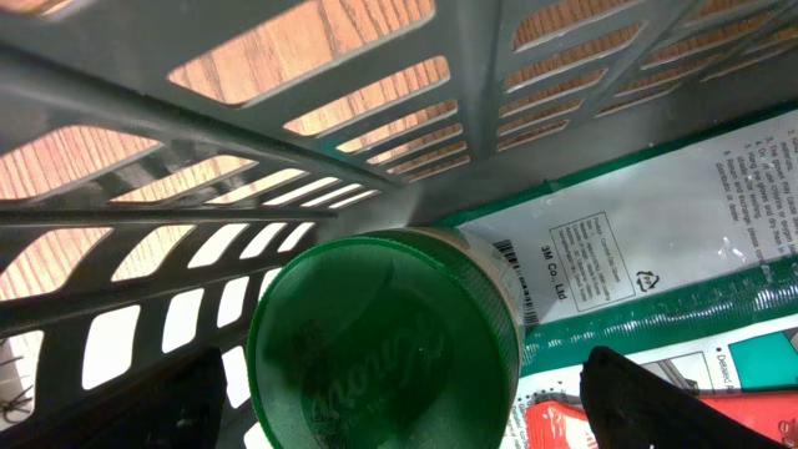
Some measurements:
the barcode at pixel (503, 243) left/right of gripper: Right
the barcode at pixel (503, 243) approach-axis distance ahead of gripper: 3 inches
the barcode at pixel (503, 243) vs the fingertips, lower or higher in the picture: Higher
